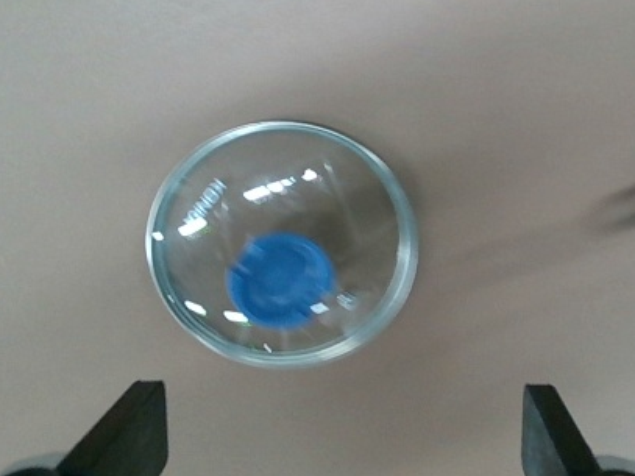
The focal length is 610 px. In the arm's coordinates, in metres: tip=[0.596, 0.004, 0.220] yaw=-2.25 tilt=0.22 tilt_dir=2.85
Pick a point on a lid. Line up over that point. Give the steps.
Lid: pixel (283, 242)
Spot straight below the gripper: (336, 157)
Offset right in the picture ~ -0.035 m
Offset up in the picture ~ -0.044 m
Picture right, in the arm's axes = (cos(yaw), sin(yaw)) = (cos(-2.25), sin(-2.25)) = (-0.628, -0.778)
Picture up, in the arm's axes = (-sin(yaw), cos(yaw)) = (0.778, -0.628)
Move = offset right * picture right + offset up * picture up = -0.035 * (-0.628, -0.778) + (-0.044) * (0.778, -0.628) = (-0.012, 0.055) m
Goal = tip + move = (0.596, 0.004) + (-0.012, 0.055) = (0.584, 0.059) m
Distance to move = sqrt((-0.012)**2 + 0.055**2) = 0.056 m
Lined up before the move (within 0.02 m)? 0.056 >= 0.02, so no
